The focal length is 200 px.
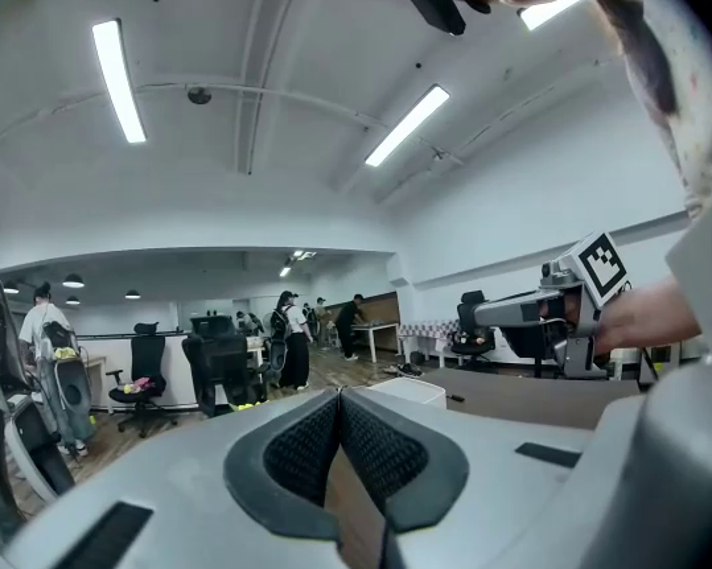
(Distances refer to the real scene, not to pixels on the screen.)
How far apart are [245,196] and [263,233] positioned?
64.6cm

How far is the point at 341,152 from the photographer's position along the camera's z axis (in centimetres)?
271.8

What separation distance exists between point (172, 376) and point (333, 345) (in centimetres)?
422.7

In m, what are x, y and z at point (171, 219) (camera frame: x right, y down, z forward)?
(-2.394, -0.892, 1.930)

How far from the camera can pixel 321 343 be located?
18.110 feet

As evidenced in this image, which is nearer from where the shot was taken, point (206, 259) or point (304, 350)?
point (304, 350)

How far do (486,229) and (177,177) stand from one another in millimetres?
4356

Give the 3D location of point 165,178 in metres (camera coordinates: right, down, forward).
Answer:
(-2.603, -1.537, 1.893)

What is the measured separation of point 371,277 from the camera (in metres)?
4.661

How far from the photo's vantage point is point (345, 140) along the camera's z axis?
249.5 cm

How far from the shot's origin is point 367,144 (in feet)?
8.182

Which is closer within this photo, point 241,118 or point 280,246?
point 241,118

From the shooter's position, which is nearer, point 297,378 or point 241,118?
point 241,118

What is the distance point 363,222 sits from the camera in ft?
11.445

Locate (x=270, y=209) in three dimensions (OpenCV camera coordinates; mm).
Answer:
(-1238, -1122, 2672)

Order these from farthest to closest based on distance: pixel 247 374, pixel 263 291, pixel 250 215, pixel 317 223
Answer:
pixel 263 291 > pixel 317 223 > pixel 250 215 > pixel 247 374

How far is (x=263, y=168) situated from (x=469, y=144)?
2987mm

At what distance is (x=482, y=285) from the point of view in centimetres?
267.4

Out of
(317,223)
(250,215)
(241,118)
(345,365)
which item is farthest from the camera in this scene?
(345,365)

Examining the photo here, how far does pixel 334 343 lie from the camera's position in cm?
552.7

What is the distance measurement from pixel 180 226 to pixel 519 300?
315.1cm

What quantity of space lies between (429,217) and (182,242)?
372.0 centimetres

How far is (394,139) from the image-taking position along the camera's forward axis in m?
1.877
